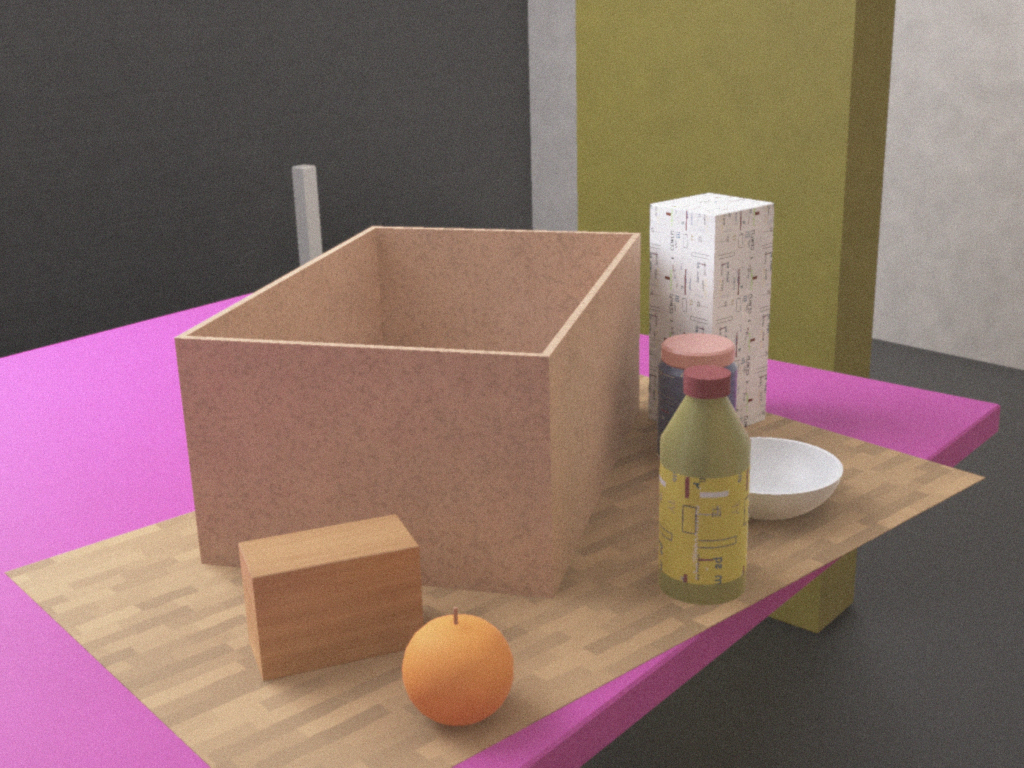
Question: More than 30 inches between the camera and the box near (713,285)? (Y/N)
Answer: Y

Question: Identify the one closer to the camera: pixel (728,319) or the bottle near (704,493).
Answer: The bottle near (704,493)

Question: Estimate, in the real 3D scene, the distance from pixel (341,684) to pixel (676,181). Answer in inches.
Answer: 65.3 inches

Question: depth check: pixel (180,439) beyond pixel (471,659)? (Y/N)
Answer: Y

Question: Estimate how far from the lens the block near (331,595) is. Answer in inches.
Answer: 28.6 inches

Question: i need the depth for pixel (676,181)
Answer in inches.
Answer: 87.9 inches

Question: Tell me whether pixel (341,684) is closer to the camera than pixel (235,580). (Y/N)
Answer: Y

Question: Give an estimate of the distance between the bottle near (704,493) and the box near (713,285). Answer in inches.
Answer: 12.0 inches

